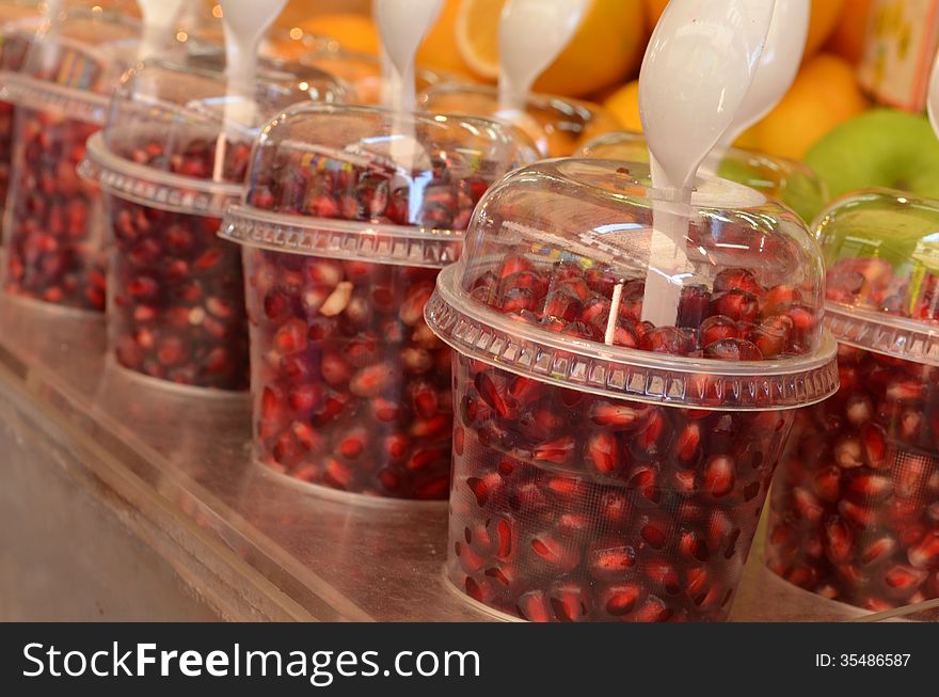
| depth at the clear plastic cup located at (x=622, y=390) (m) | 0.503 |
| the domed plastic lid located at (x=603, y=306) real-world length (m) | 0.103 |
| the clear plastic cup located at (x=622, y=390) width estimate (m) | 0.097 |
